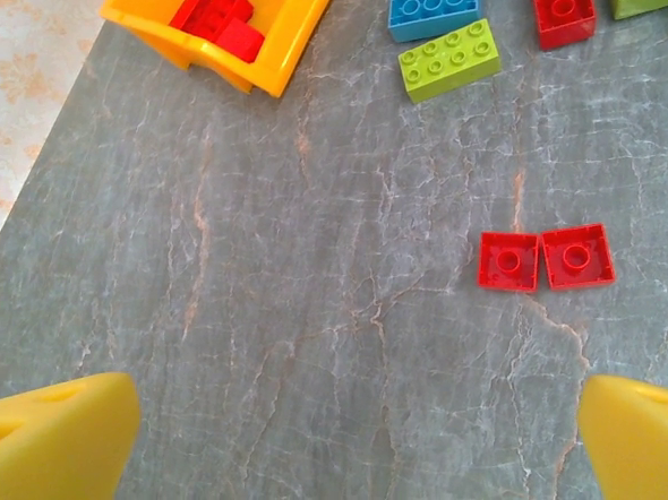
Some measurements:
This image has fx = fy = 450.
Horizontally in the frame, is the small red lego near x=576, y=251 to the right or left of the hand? right
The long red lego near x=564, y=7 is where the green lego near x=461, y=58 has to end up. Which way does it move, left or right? right
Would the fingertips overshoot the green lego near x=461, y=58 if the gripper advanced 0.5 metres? yes
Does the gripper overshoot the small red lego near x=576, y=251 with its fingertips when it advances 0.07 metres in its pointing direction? no
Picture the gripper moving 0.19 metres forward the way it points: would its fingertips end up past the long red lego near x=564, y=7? no
